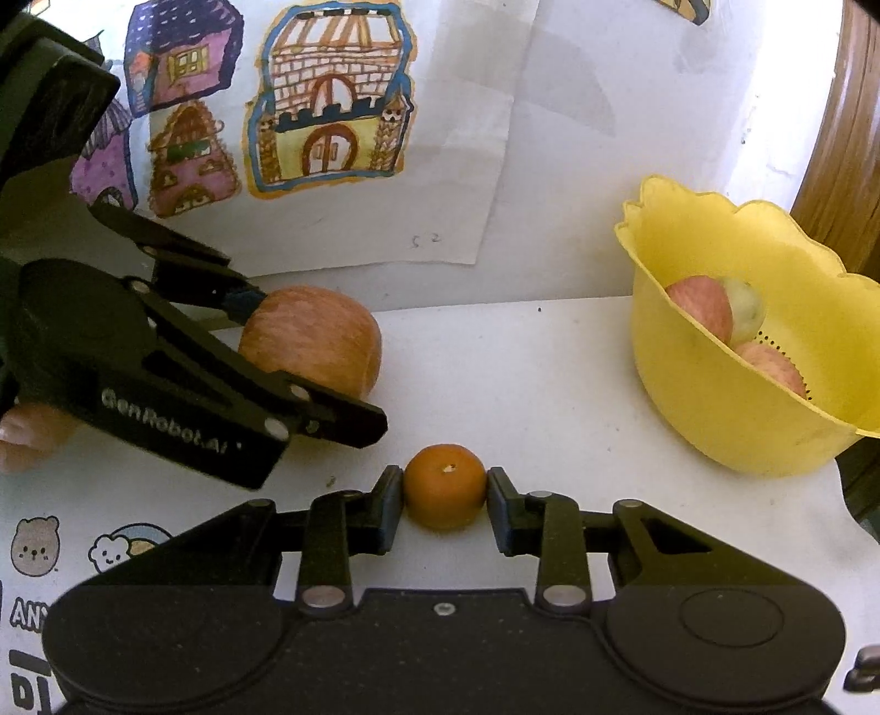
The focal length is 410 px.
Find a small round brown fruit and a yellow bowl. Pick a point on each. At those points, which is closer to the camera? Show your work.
Small round brown fruit: at (444, 480), depth ≈ 12.8 cm
Yellow bowl: at (743, 421), depth ≈ 14.8 cm
Compare the depths: 12.8 < 14.8
Closer: small round brown fruit
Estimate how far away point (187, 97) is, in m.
0.130
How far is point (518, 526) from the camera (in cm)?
9.6
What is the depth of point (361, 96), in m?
0.164
